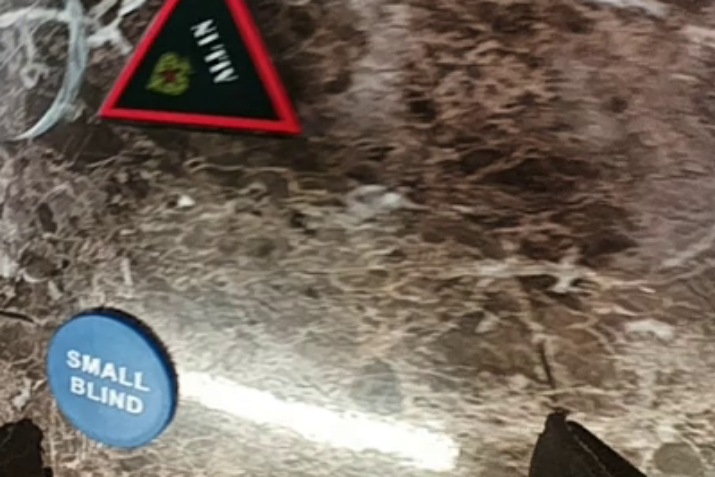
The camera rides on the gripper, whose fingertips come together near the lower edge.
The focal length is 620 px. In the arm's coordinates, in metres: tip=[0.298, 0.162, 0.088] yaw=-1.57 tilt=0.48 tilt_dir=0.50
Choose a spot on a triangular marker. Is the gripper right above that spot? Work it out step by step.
Triangular marker: at (199, 72)
Where the gripper would land: (357, 330)
Offset right in the picture ≈ -0.043 m
Offset up in the picture ≈ 0.072 m
Picture right, in the arm's axes = (cos(yaw), sin(yaw)) = (cos(-1.57), sin(-1.57)) = (0.001, -1.000)
Picture up, in the arm's axes = (-sin(yaw), cos(yaw)) = (1.000, 0.001)
Move = offset right * picture right + offset up * picture up = -0.043 * (0.001, -1.000) + 0.072 * (1.000, 0.001) = (0.072, 0.043) m
Goal = tip + move = (0.298, 0.162) + (0.072, 0.043) = (0.370, 0.205) m
Length of the move = sqrt(0.072^2 + 0.043^2) = 0.084 m
Lined up (within 0.02 m)? 0.084 >= 0.02, so no
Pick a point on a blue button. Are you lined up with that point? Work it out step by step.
Blue button: at (111, 372)
Where the gripper would land: (357, 330)
Offset right in the picture ≈ -0.079 m
Offset up in the picture ≈ -0.021 m
Picture right, in the arm's axes = (cos(yaw), sin(yaw)) = (cos(-1.57), sin(-1.57)) = (0.001, -1.000)
Picture up, in the arm's axes = (-sin(yaw), cos(yaw)) = (1.000, 0.001)
Move = offset right * picture right + offset up * picture up = -0.079 * (0.001, -1.000) + (-0.021) * (1.000, 0.001) = (-0.021, 0.079) m
Goal = tip + move = (0.298, 0.162) + (-0.021, 0.079) = (0.277, 0.241) m
Length of the move = sqrt((-0.021)^2 + 0.079^2) = 0.082 m
Lined up (within 0.02 m)? 0.082 >= 0.02, so no
